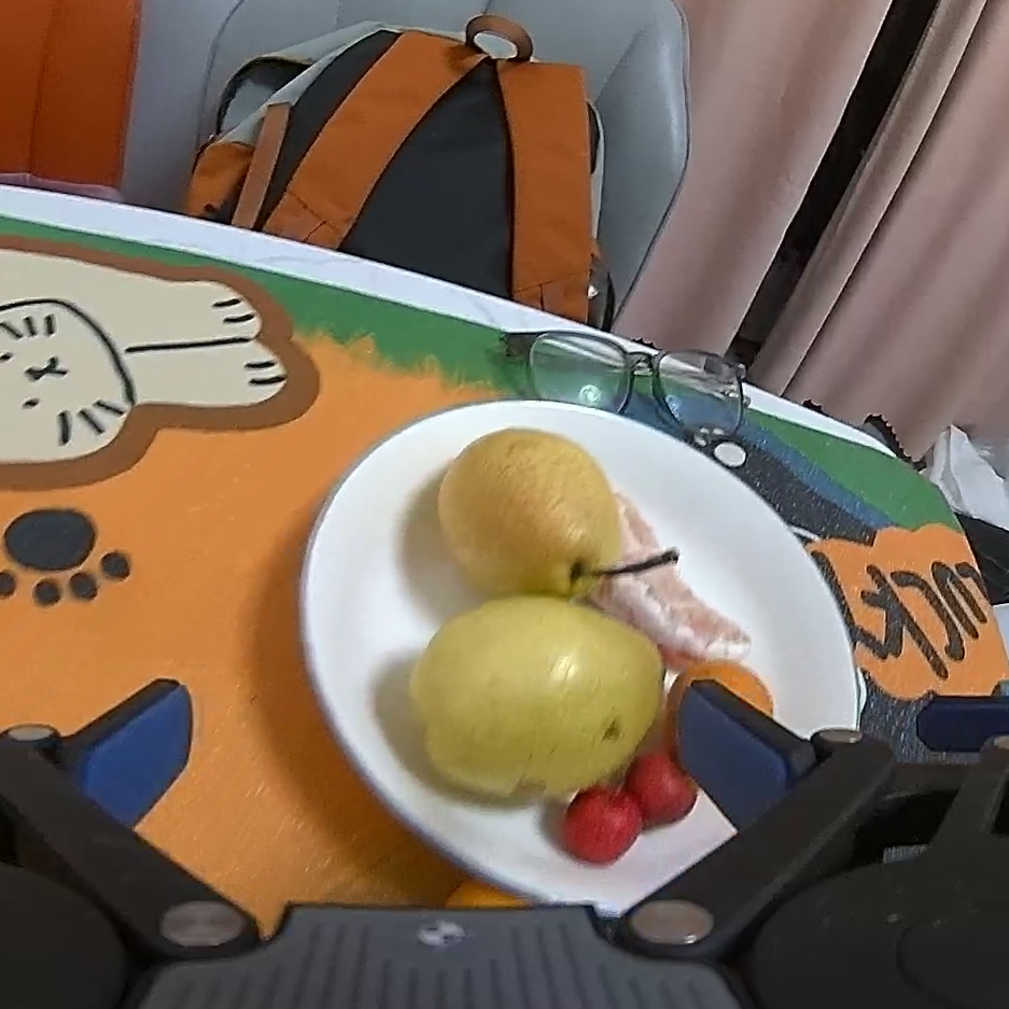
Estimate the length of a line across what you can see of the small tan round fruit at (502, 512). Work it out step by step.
Physical size ≈ 6.1 cm
Edge pixels: (438, 512), (617, 512)
Size in the image = 617 - 438 = 179 px
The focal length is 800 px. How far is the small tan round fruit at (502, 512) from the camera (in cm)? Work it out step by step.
Distance from the camera = focal length · physical size / size in the image = 800 · 6.1 / 179 = 27.3 cm
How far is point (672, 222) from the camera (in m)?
1.46
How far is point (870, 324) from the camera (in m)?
1.51
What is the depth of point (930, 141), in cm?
118.4
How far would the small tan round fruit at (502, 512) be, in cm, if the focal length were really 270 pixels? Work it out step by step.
Distance from the camera = focal length · physical size / size in the image = 270 · 6.1 / 179 = 9.2 cm
